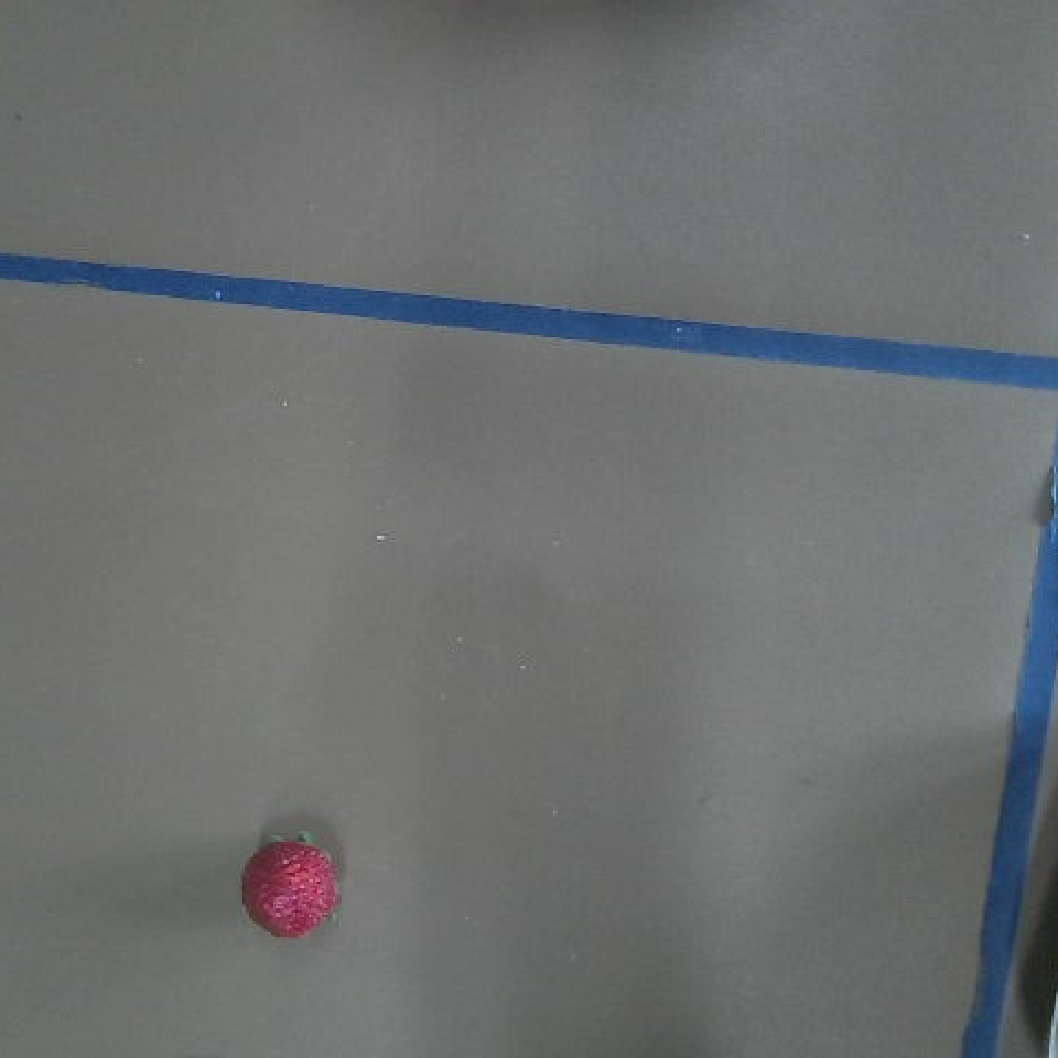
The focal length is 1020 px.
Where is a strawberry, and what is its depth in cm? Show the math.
Location: (287, 880)
Edges: (256, 921), (324, 853)
Span in pixels = sqrt((324 - 256)^2 + (921 - 853)^2) = 96 px
Real span: about 3.1 cm
Distance = focal length * real span / span in pixels = 1020 * 3.1 / 96 = 32.9 cm
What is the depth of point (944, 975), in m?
0.320
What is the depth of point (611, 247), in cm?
34.4
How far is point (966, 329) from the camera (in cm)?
32.1
